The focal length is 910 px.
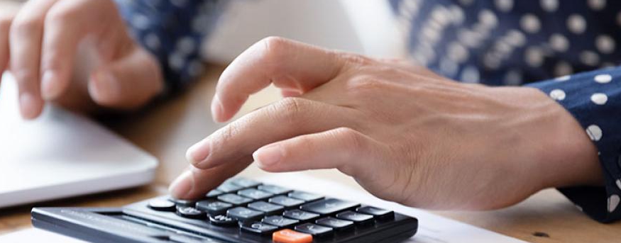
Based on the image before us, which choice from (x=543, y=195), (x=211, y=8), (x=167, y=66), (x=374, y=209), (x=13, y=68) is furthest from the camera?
(x=211, y=8)

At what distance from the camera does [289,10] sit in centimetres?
253

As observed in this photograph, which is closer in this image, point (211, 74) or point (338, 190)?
point (338, 190)

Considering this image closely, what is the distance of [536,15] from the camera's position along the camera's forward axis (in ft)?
2.67

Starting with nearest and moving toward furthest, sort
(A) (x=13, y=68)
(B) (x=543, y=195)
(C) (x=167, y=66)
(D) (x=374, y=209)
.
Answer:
(D) (x=374, y=209) → (B) (x=543, y=195) → (A) (x=13, y=68) → (C) (x=167, y=66)

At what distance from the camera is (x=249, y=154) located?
51cm

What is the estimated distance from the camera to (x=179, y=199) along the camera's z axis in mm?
504

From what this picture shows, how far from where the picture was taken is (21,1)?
2.29 meters

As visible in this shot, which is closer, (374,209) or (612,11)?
(374,209)

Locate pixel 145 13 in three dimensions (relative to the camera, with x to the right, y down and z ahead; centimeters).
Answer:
(-17, -11, 93)

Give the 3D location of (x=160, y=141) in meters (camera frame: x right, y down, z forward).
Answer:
(-0.12, 0.02, 0.74)

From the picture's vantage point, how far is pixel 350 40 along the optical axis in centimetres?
238

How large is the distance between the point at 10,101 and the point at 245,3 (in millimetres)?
1781

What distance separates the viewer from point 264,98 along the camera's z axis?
2.68 feet

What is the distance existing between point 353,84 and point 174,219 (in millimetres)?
140

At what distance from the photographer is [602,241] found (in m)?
0.49

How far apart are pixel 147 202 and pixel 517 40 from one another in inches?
19.1

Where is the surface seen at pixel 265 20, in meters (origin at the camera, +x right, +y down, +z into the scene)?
(-0.13, -0.29, 2.58)

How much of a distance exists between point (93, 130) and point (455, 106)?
303 mm

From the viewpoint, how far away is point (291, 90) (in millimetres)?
573

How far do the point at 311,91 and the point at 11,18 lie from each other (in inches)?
12.9

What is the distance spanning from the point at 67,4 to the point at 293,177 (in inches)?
10.7

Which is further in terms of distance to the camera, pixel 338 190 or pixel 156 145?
pixel 156 145
